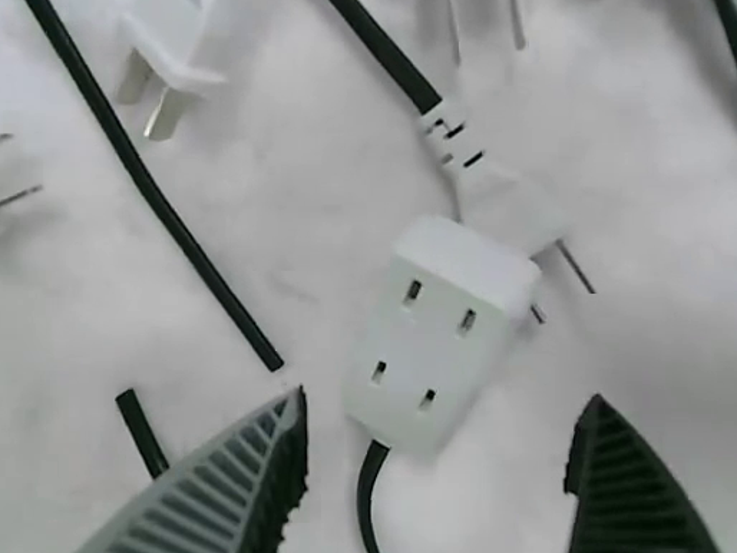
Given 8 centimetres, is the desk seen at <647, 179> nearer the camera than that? No
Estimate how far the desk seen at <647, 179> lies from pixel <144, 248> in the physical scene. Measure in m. Around 0.120 metres
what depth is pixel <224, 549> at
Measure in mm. Around 82 millimetres
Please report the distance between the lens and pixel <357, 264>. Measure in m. Around 0.157 metres
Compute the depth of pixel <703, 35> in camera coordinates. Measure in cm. Around 14.0 centimetres
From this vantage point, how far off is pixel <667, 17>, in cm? Around 13.9 centimetres
